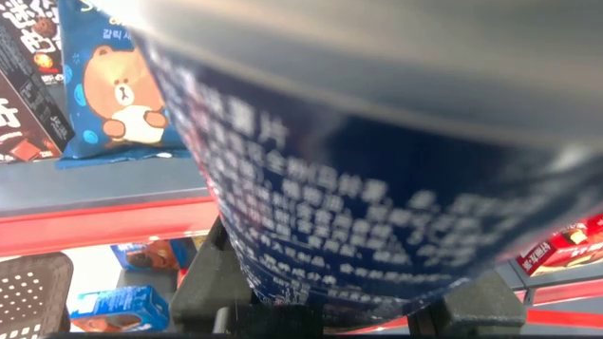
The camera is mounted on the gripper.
Estimate depth: the spot at pixel (106, 177). [metres] Format: JSON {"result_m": 0.321}
Which is the more faraway one, the spot at pixel (573, 293) or the spot at pixel (6, 51)? Format: JSON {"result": "spot at pixel (573, 293)"}
Between the spot at pixel (6, 51) and the spot at pixel (122, 71), what's the distance (metres)? Format: JSON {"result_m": 0.109}
How distant is the spot at pixel (101, 132) from the spot at pixel (573, 293) (metres)? Format: JSON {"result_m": 0.911}
Estimate depth: the spot at pixel (122, 71). [metres] Format: JSON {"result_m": 0.279}
dist the spot at pixel (106, 177) to the spot at pixel (145, 80) (metres)? Format: JSON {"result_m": 0.115}
